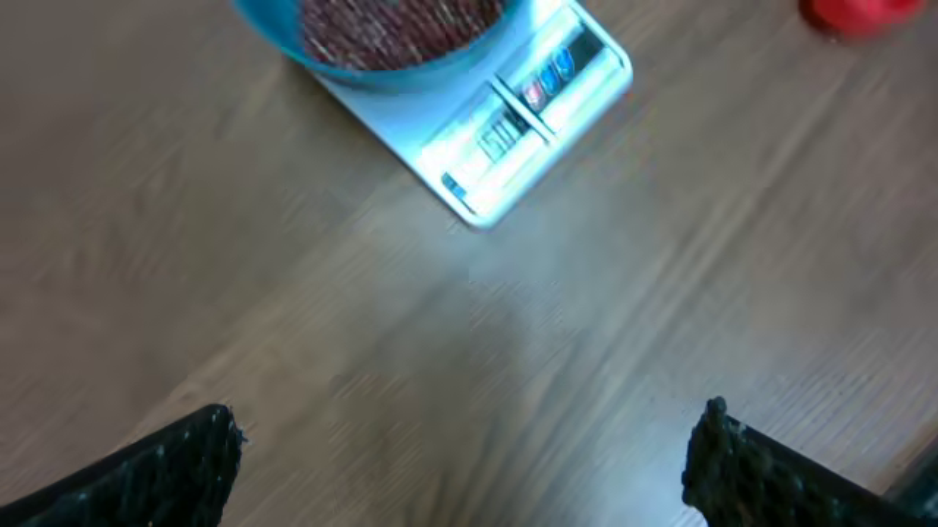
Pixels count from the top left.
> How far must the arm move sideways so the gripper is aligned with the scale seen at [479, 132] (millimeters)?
right: 5 mm
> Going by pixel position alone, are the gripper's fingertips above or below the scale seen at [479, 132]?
below
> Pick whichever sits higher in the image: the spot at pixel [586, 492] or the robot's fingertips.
the robot's fingertips
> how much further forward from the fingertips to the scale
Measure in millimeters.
~243 mm
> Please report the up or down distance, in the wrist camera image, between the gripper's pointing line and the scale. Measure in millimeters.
up: 14 mm
